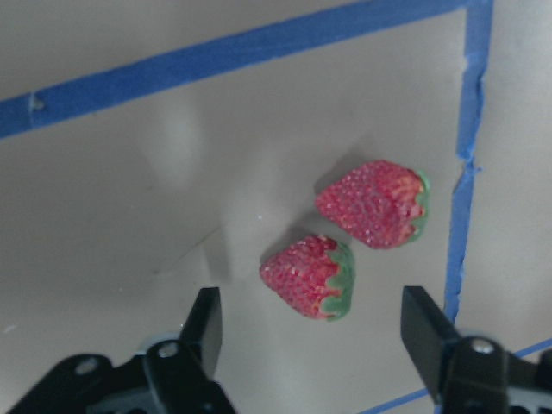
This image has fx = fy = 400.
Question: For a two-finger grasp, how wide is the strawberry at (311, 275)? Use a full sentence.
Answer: The estimated width of the strawberry at (311, 275) is 1.2 inches.

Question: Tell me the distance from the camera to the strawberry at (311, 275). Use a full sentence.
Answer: The strawberry at (311, 275) sits 5.6 inches from the camera.

